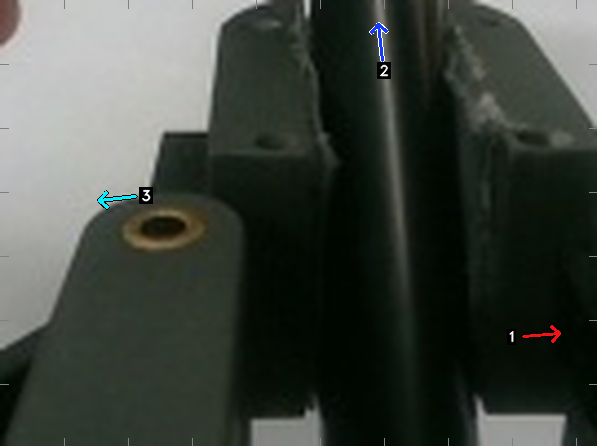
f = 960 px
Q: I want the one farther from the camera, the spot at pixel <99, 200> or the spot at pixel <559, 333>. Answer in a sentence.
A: Of the spot at pixel <99, 200> and the spot at pixel <559, 333>, the one farther from the camera is the spot at pixel <99, 200>.
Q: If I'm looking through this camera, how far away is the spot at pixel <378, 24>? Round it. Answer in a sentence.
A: From the lens, the spot at pixel <378, 24> is about 4 inches away.
